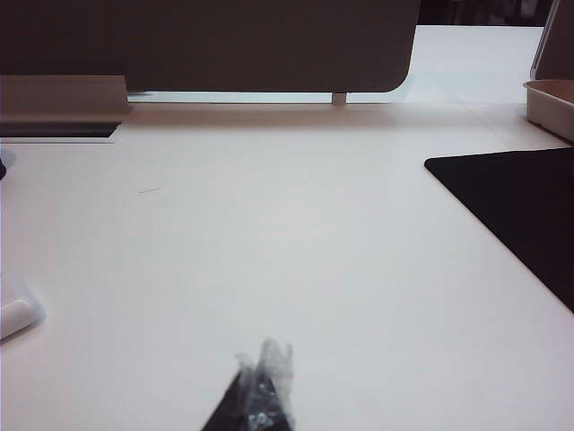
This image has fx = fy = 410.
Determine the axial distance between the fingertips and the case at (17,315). 4.9 inches
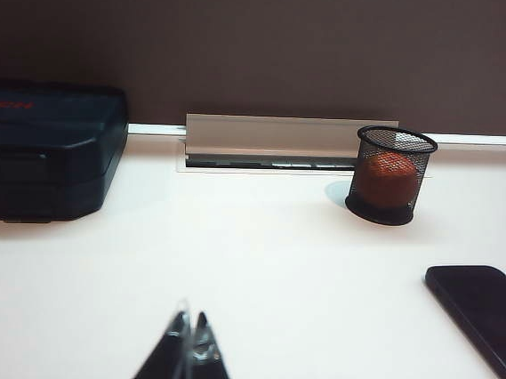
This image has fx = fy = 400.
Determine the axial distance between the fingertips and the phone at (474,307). 7.2 inches
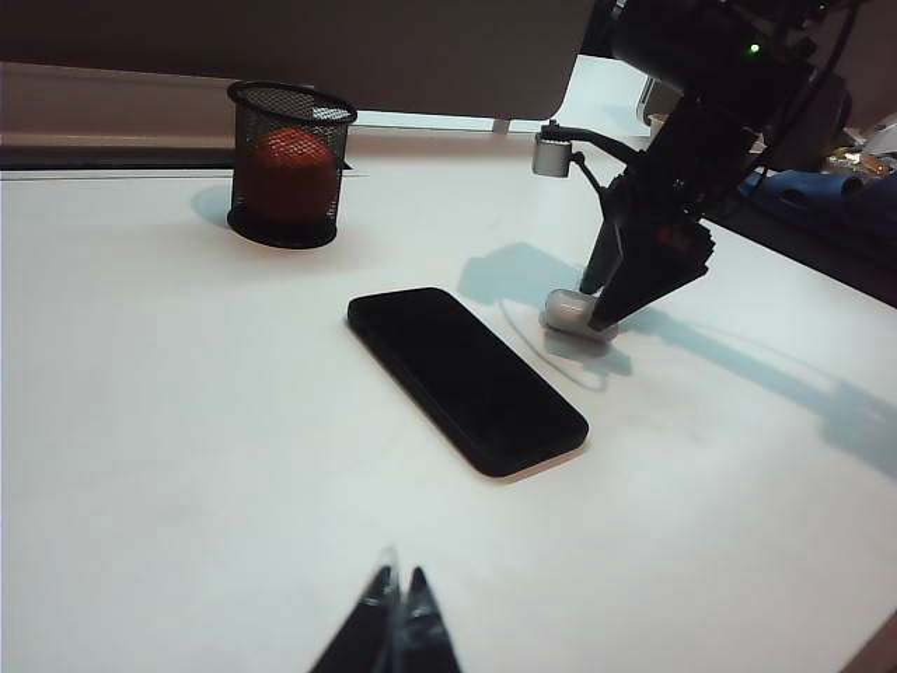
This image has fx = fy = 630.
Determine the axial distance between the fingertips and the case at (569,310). 13.5 inches
